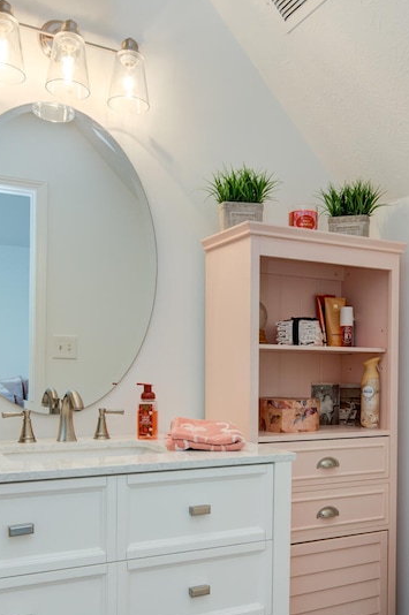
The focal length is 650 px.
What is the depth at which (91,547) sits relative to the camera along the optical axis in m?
1.51

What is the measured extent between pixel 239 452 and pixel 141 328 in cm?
65

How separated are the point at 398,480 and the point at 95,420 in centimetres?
114

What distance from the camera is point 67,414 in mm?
1994

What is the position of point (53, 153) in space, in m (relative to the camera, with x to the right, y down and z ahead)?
(-0.47, -0.47, 2.15)

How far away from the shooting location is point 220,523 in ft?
5.51

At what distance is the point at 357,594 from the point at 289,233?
126cm

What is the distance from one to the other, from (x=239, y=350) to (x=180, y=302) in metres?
0.33

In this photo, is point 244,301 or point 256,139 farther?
point 256,139

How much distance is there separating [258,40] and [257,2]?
0.14 meters

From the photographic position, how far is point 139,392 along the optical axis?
221 centimetres

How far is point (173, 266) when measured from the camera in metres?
2.33

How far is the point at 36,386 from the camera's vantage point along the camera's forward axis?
6.68 feet

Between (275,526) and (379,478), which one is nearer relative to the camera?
(275,526)

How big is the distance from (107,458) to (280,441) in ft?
2.30

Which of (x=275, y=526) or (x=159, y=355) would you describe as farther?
(x=159, y=355)

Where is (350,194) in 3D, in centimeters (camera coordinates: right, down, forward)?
(52, -40, 236)

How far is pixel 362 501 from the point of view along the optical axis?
2198 millimetres

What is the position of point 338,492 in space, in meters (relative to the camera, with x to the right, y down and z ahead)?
(0.45, 0.63, 2.15)

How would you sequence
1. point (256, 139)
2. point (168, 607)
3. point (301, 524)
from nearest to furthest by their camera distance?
point (168, 607)
point (301, 524)
point (256, 139)

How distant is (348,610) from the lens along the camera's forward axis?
2125 millimetres

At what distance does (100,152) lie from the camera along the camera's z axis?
7.28 ft

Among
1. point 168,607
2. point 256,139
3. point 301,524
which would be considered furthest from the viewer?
point 256,139
